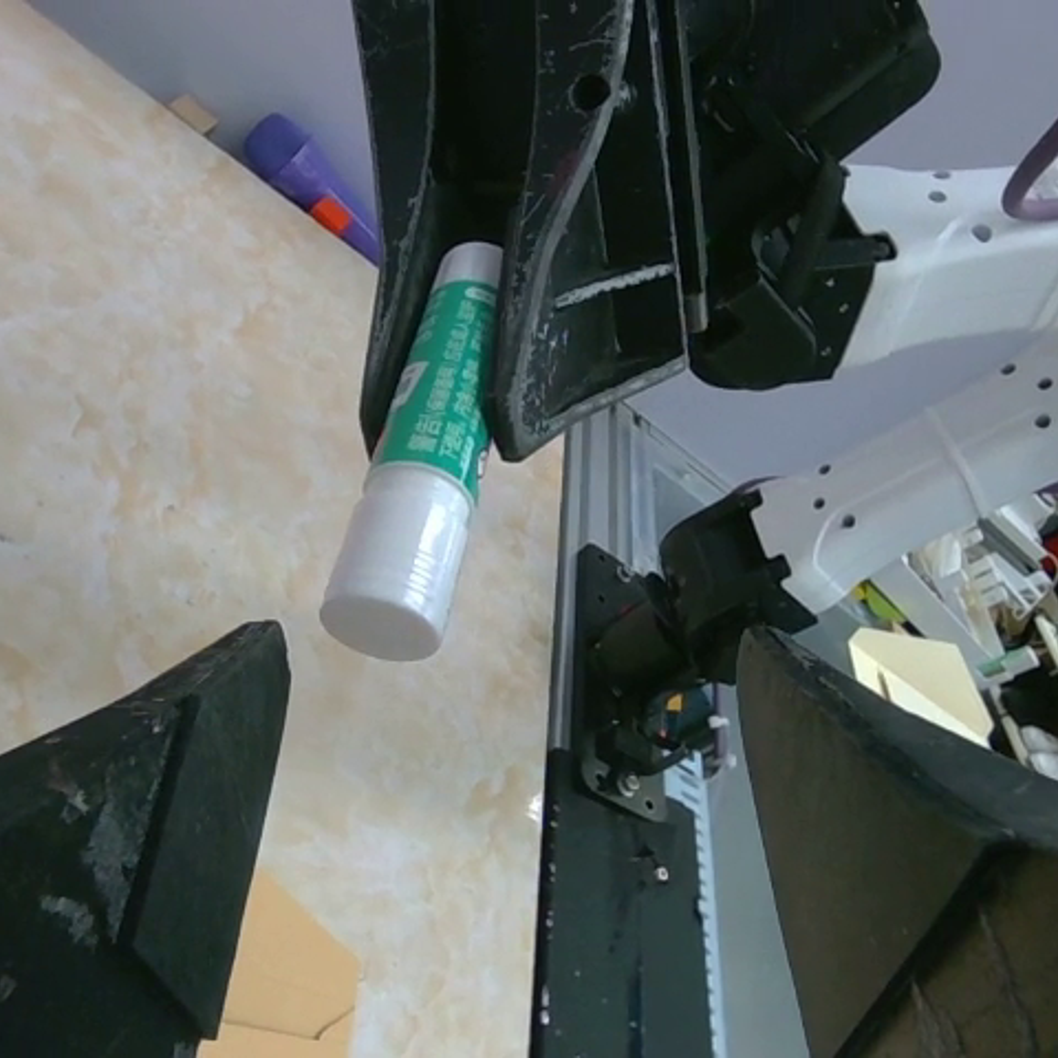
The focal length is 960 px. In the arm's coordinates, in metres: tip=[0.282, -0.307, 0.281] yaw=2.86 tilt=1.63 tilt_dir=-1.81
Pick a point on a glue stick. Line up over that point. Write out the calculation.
Glue stick: at (408, 530)
Going straight down, the gripper lands at: (2, 1056)
Error right in the picture ≈ -0.020 m, ignoring height (the point only appears right of the landing spot because of the viewpoint)
Error up in the picture ≈ 0.013 m
Picture right, in the arm's axes = (cos(yaw), sin(yaw)) = (cos(2.86), sin(2.86)) = (-0.961, 0.278)
Picture up, in the arm's axes = (-sin(yaw), cos(yaw)) = (-0.278, -0.961)
Move = error right · picture right + error up · picture up = -0.020 · (-0.961, 0.278) + 0.013 · (-0.278, -0.961) = (0.016, -0.018) m
New position = tip + move = (0.282, -0.307) + (0.016, -0.018) = (0.298, -0.325) m
Length of the move = √(0.016² + (-0.018)²) = 0.024 m
Lined up to begin with (within 0.02 m)? 0.024 ≥ 0.02, so no
